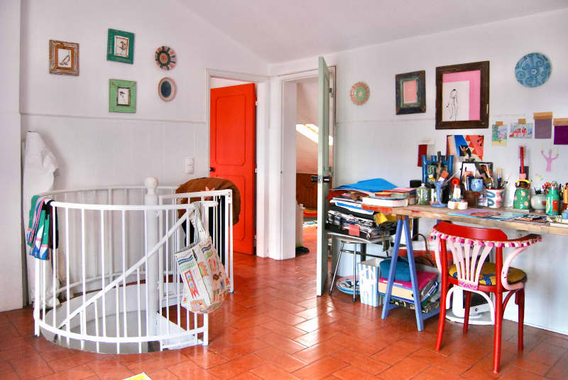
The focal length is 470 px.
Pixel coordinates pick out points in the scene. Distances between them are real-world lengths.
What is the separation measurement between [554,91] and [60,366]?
11.8ft

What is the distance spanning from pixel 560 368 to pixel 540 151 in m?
1.43

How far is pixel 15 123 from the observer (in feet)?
11.8

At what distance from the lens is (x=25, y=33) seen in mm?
3791

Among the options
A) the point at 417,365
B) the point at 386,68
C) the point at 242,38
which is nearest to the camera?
the point at 417,365

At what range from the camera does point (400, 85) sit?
4074 mm

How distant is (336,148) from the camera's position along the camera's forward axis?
4.63 metres

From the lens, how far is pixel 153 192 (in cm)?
307

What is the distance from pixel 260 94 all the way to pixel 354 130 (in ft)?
4.64

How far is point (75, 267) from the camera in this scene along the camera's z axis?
4113mm

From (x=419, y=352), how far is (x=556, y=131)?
1759mm

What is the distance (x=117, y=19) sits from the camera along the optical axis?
4277 millimetres

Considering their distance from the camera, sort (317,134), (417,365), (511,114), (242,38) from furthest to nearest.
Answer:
(317,134) → (242,38) → (511,114) → (417,365)

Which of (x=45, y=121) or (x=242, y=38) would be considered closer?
(x=45, y=121)

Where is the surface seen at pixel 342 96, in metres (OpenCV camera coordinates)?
(0.56, -0.89, 4.55)

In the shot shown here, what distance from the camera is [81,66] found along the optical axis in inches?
161

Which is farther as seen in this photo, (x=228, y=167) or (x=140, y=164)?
(x=228, y=167)

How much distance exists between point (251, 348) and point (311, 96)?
4104mm

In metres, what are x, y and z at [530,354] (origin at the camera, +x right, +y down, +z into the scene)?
(1.52, 1.02, 2.94)

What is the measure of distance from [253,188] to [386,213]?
8.05 ft

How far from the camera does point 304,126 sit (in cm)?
779

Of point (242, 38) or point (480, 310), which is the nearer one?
point (480, 310)

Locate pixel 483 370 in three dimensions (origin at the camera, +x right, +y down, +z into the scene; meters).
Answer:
(1.14, 1.04, 2.72)
